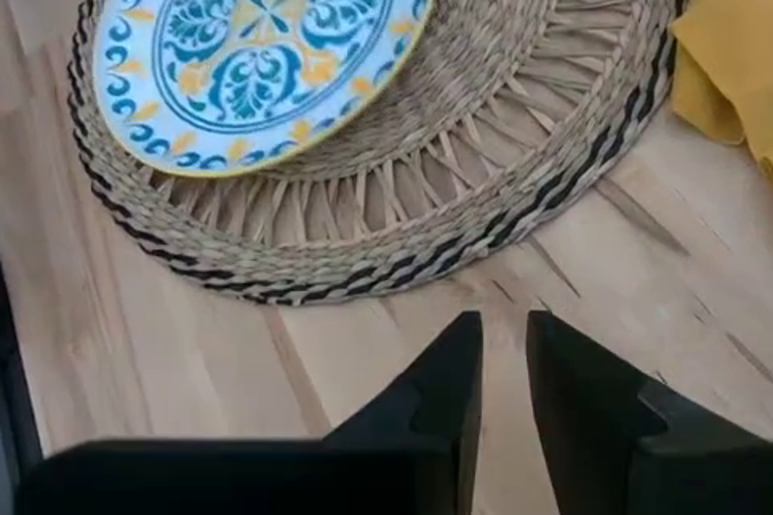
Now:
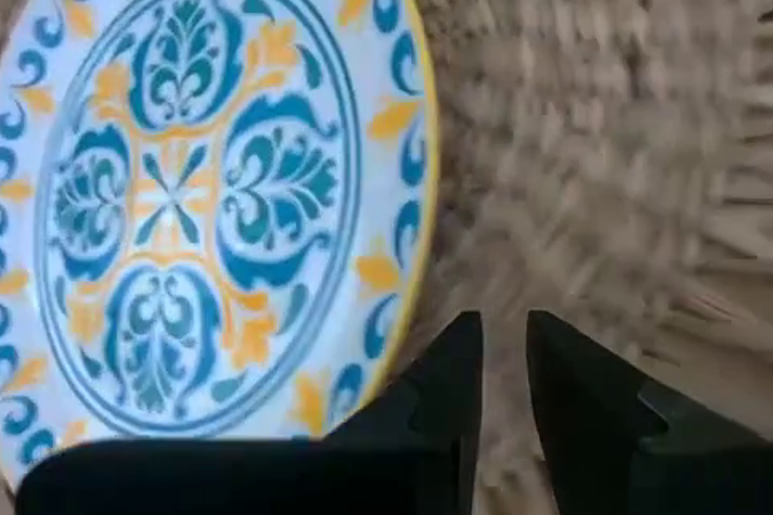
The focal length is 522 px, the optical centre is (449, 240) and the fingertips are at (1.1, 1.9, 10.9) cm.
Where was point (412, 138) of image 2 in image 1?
out of view
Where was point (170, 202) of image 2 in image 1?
[267, 14]
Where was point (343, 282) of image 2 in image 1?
[379, 36]
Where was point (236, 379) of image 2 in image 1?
[306, 87]
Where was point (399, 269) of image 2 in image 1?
[411, 30]
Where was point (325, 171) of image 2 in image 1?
out of view
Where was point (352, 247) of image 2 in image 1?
[385, 25]
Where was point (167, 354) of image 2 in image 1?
[259, 88]
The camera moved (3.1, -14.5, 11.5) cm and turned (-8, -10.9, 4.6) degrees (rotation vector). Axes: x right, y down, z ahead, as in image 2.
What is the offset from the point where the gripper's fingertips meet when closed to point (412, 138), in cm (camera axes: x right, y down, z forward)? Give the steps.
Match in image 1: out of view, so can't triangulate
Depth by eye ≈ 12.2 cm
Right of the camera = (x - centre x) · depth / focal length = (412 - 449) · 12.2 / 522 = -0.9 cm
Down from the camera = (y - centre y) · depth / focal length = (138 - 240) · 12.2 / 522 = -2.4 cm
From the fingertips = (right, down, depth) - fingertips = (-0.9, -2.4, 12.2) - (1.1, 1.9, 10.9) = (-2.0, -4.3, 1.3) cm
Would the fingertips close on that exact spot? no
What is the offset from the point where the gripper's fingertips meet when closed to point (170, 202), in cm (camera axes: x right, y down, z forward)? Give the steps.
Match in image 1: (267, 14)
Lens distortion: small
Without the rotation = (267, 14) rotated by (8, 10.9, -4.6) degrees = (344, -52)
Shift in y = -52 - 202 = -254 px
Pixels from centre = -52 - 240 = -292 px
Depth = (focal length · move down - pixels from centre · move ahead) / shift = (522 · (-14.5) - (-292) · 11.5) / (-254) = (-7569 - (-3358)) / (-254) = -4211 / (-254) = 16.6 cm
Right of the camera = (x - centre x) · depth / focal length = (170 - 449) · 16.6 / 522 = -8.9 cm
Down from the camera = (y - centre y) · depth / focal length = (202 - 240) · 16.6 / 522 = -1.2 cm
From the fingertips = (right, down, depth) - fingertips = (-8.9, -1.2, 16.6) - (1.1, 1.9, 10.9) = (-10.0, -3.1, 5.7) cm
Would the fingertips close on that exact spot? no
